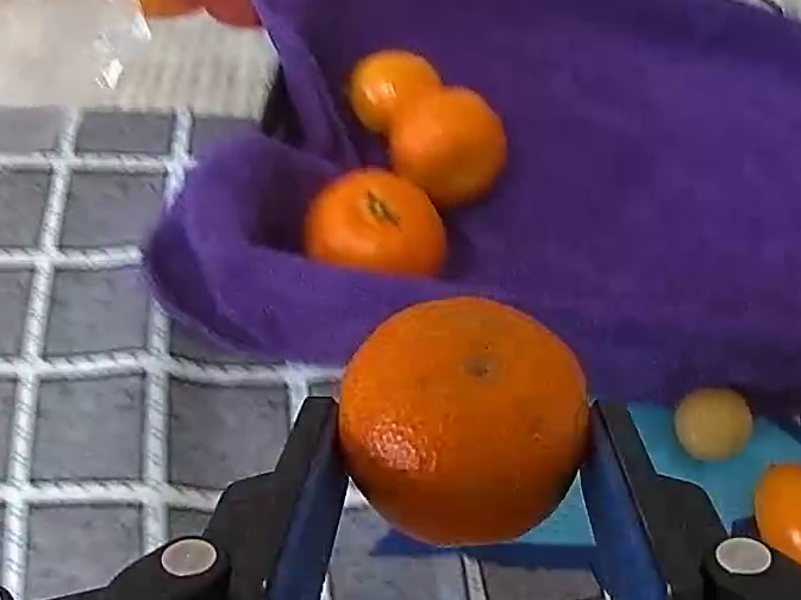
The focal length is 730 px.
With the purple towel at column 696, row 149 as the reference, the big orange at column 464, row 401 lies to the left in the picture.
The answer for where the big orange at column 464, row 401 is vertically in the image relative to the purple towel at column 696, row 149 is down.
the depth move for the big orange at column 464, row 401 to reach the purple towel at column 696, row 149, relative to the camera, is farther
